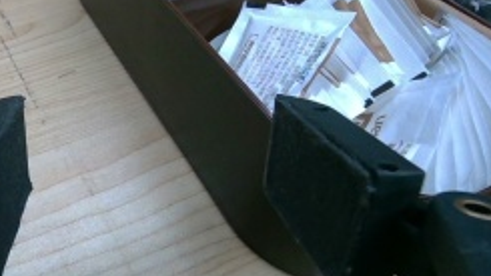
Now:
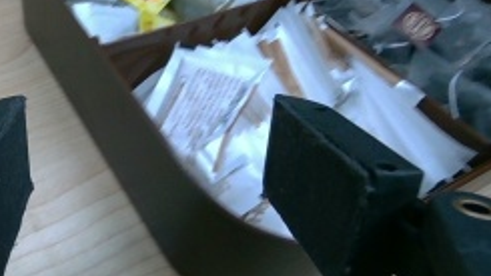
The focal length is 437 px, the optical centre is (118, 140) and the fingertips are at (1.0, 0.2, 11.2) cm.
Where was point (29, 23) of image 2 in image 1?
out of view
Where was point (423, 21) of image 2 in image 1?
out of view
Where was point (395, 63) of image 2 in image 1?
out of view
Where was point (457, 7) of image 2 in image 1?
out of view
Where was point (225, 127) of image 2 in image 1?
[302, 84]
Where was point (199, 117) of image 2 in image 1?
[272, 75]
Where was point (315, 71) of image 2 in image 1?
[402, 29]
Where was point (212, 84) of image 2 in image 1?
[286, 41]
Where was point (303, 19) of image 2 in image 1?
out of view
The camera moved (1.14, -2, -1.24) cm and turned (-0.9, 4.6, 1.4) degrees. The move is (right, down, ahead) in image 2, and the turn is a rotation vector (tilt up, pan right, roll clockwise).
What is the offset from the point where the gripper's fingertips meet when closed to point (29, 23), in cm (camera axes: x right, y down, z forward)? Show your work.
Same point in image 1: out of view, so can't triangulate
Depth by eye ≈ 26.7 cm
Right of the camera = (x - centre x) · depth / focal length = (29 - 118) · 26.7 / 437 = -5.4 cm
Down from the camera = (y - centre y) · depth / focal length = (23 - 140) · 26.7 / 437 = -7.1 cm
From the fingertips = (right, down, depth) - fingertips = (-5.4, -7.1, 26.7) - (1.0, 0.2, 11.2) = (-6.4, -7.3, 15.5) cm
Between the fingers? no
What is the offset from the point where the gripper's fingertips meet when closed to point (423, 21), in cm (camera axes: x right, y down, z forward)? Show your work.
Same point in image 1: out of view, so can't triangulate
Depth by eye ≈ 21.4 cm
Right of the camera ≈ 15.1 cm
Down from the camera ≈ -5.9 cm
From the fingertips = (right, down, depth) - fingertips = (15.1, -5.9, 21.4) - (1.0, 0.2, 11.2) = (14.1, -6.1, 10.2) cm
Between the fingers? no
